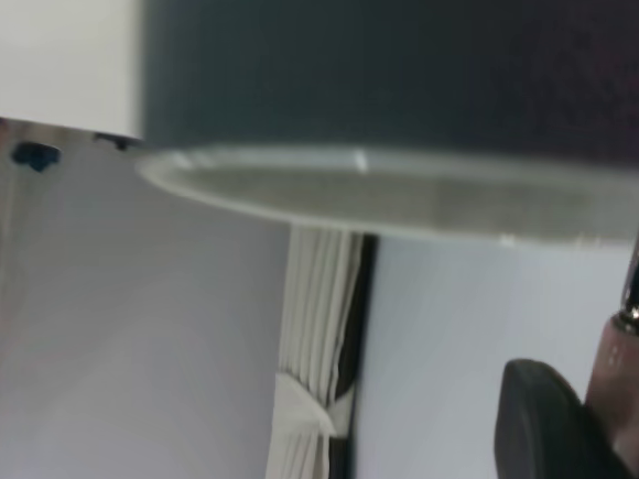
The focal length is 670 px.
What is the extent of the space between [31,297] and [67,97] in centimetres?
113.5

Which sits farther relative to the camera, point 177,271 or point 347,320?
point 177,271

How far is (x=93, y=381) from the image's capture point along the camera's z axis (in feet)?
4.968

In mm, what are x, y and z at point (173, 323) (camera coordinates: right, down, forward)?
(-326, 188, 1506)

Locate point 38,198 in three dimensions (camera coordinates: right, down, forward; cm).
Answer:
(-62.2, -9.0, 150.5)

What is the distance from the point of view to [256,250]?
59.05 inches

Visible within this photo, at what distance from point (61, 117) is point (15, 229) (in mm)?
1040

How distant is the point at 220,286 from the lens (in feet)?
4.928

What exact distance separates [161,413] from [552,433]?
1513 mm

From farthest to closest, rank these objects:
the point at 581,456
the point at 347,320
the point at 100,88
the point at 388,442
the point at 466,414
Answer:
the point at 347,320, the point at 388,442, the point at 466,414, the point at 100,88, the point at 581,456

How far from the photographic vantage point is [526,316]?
2.290ft

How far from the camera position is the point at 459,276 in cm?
86.6

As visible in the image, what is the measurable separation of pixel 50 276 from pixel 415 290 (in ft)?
2.932

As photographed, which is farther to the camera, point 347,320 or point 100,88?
point 347,320

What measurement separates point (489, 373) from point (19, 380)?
3.807 feet

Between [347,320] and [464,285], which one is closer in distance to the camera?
[464,285]

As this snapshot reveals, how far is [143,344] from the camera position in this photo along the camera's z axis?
1.509 meters

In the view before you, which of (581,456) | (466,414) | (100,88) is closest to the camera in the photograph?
(581,456)

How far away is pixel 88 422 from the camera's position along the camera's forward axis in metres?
1.519

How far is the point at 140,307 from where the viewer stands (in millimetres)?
1507

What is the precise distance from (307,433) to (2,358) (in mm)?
729

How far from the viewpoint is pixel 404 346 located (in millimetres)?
1041

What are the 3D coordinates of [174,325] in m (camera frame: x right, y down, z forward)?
(-0.324, 0.193, 1.506)
